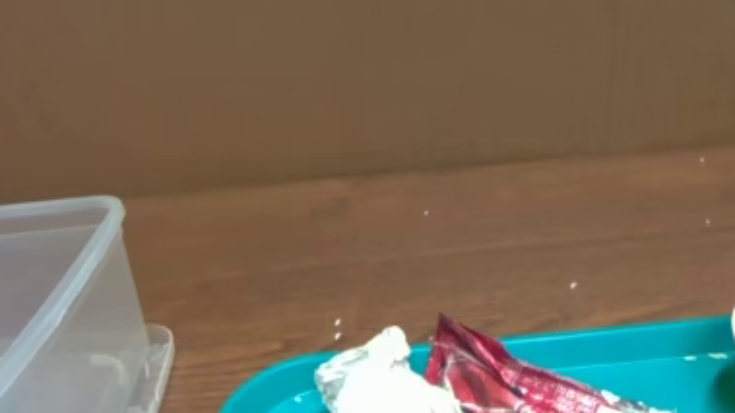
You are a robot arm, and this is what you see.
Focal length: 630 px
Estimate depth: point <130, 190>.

That's 64.2 centimetres.

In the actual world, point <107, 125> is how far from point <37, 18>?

Somewhere around 10.1 centimetres.

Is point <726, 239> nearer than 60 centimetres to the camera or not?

Yes.

